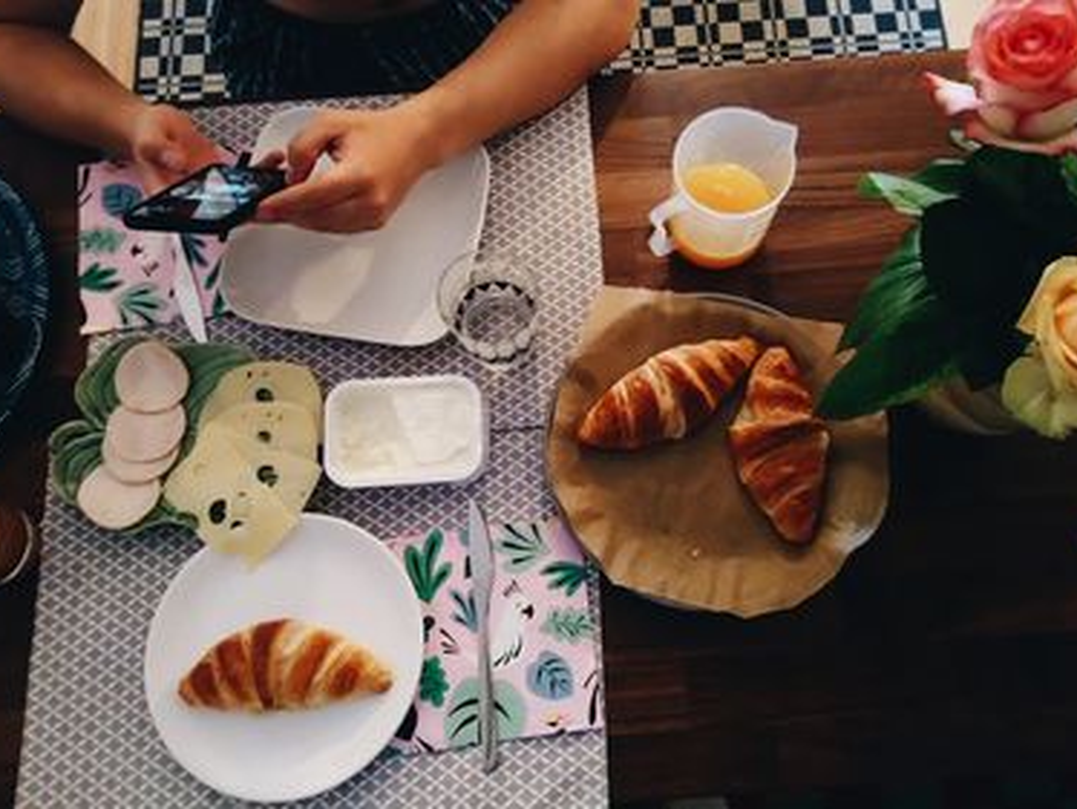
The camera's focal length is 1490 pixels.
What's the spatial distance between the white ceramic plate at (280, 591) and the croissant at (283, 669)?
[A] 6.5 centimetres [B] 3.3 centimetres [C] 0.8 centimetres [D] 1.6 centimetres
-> [A] 6.5 centimetres
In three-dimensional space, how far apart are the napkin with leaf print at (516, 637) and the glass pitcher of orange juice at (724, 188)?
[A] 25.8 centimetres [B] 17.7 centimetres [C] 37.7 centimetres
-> [C] 37.7 centimetres
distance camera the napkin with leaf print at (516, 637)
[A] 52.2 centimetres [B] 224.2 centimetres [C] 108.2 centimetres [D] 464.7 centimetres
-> [C] 108.2 centimetres
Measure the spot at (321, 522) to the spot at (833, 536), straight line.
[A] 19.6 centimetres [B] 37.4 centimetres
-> [B] 37.4 centimetres
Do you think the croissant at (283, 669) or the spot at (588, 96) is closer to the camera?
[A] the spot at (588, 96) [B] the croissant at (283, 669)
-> [B] the croissant at (283, 669)
